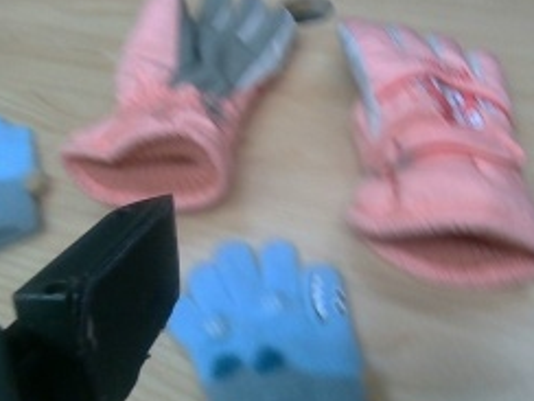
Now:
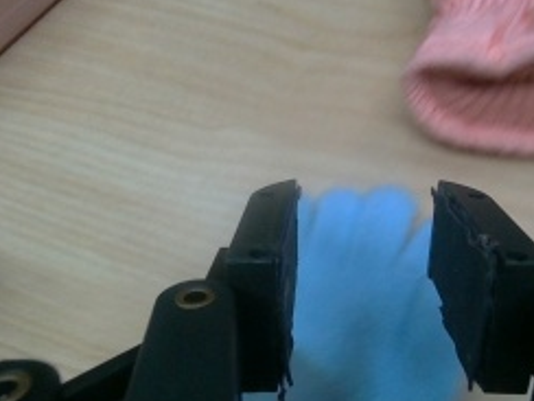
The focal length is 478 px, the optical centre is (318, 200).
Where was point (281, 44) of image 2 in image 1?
[33, 127]
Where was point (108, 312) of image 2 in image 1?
out of view
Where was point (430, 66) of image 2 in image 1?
[66, 155]
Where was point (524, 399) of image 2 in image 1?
hidden
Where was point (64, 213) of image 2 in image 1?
out of view
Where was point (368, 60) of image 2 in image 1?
hidden
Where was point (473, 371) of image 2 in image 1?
on the gripper
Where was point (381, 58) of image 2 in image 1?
hidden
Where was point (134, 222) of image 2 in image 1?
out of view
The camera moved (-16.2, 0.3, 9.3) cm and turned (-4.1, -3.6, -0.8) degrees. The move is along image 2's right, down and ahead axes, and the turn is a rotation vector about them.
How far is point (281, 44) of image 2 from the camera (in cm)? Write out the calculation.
Match in image 1: (33, 127)
Lens distortion: small
Corrected for the turn = (33, 127) rotated by (4.1, 3.6, 0.8) degrees = (70, 91)
Disparity in x = 70 − 281 = -211 px
Pixels from centre = 70 − 318 = -248 px
Depth = (focal length × move right − pixels from centre × move ahead) ÷ disparity = (478 × (-16.2) − (-248) × 9.3) ÷ (-211) = (-7743.6 − (-2306.4)) ÷ (-211) = -5437.2 ÷ (-211) = 25.8 cm
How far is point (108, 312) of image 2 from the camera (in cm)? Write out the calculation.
Match in image 1: out of view, so can't triangulate
Depth ≈ 17.6 cm
